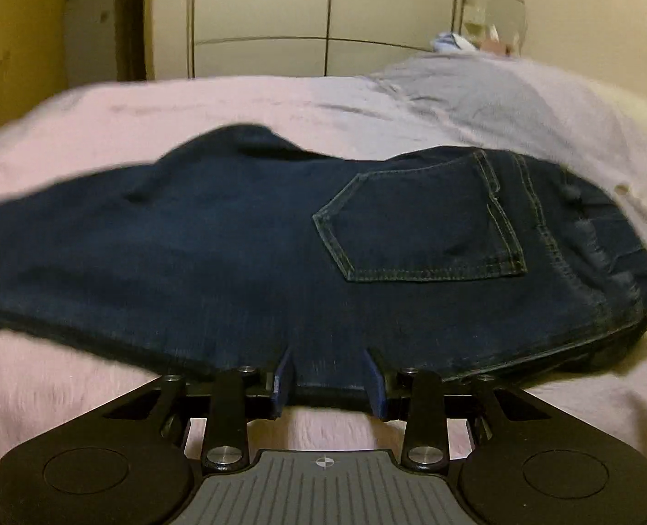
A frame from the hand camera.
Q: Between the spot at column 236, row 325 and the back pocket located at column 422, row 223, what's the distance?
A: Around 14.1 cm.
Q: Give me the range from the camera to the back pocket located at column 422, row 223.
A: About 22.7 cm from the camera.
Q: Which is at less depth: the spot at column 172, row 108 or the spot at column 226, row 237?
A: The spot at column 226, row 237 is nearer.
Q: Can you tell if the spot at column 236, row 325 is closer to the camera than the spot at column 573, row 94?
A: yes
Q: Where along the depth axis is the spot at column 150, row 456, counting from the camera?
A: I'd estimate 5.1 cm.
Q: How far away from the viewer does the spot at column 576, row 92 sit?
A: The camera is 63.6 cm from the spot at column 576, row 92.
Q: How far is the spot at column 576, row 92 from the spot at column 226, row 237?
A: I get 95.6 cm.
